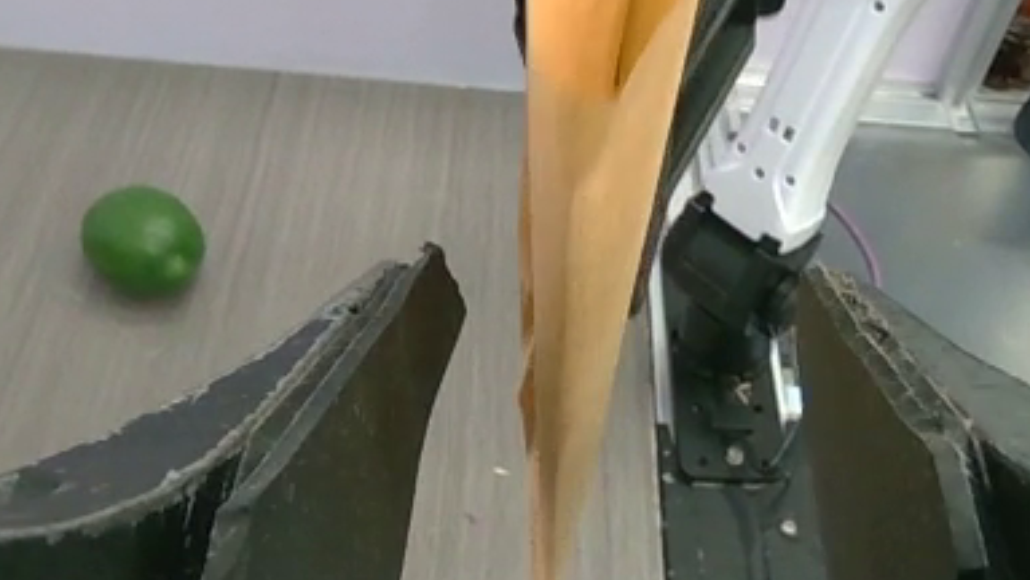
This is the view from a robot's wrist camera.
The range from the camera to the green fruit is 0.66 m.
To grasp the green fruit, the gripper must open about 0.08 m.
